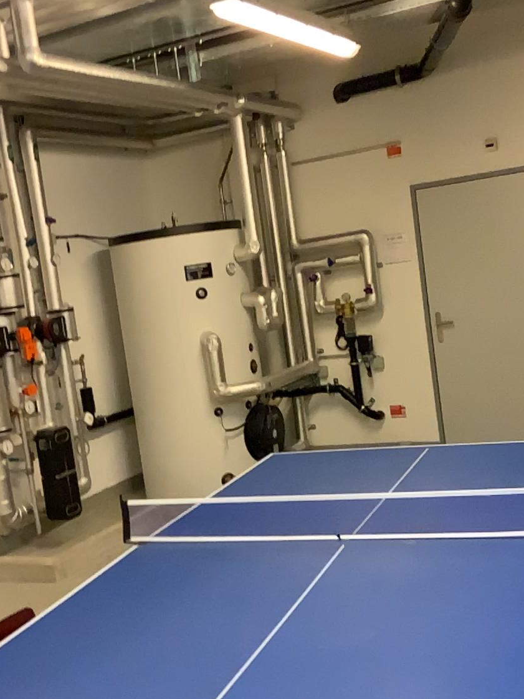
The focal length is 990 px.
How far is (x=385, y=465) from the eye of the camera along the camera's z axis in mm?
3910

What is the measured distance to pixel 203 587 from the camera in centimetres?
282

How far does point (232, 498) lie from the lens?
3.56 meters

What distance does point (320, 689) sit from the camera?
6.85 ft

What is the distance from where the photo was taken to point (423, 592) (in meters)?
2.56

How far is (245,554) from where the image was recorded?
3.04m

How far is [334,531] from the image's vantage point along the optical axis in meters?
3.10
